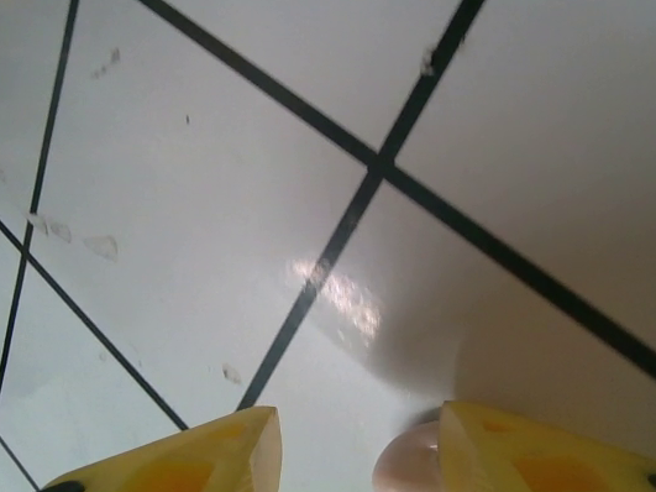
Query: Q: in the tool frame, how should the end effector translate to align with the earbud? Answer in millimeters. Leave out the unit. Count right and up as positive.
Result: (10, -12)
Query: Say the depth of the earbud. Answer in millimeters. Leave out the unit.
Result: 98
